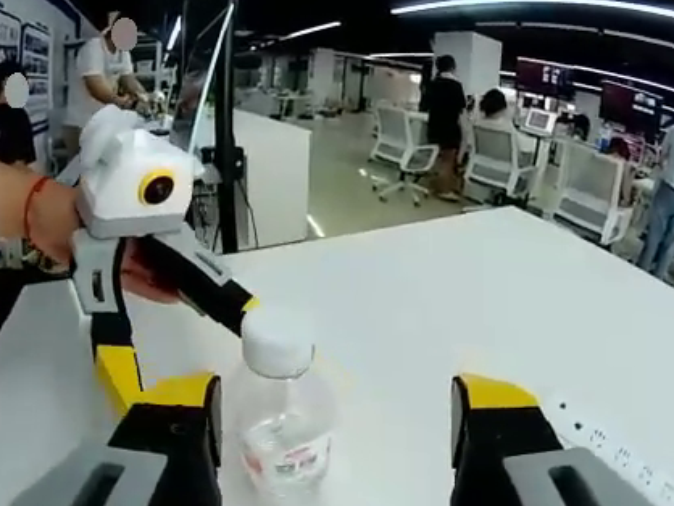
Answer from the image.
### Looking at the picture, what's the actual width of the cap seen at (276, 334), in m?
0.030 m

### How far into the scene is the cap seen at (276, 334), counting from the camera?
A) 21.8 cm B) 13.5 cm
B)

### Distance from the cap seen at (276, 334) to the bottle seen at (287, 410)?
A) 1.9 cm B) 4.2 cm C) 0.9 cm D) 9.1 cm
B)

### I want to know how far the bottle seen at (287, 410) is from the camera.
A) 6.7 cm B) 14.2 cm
B)

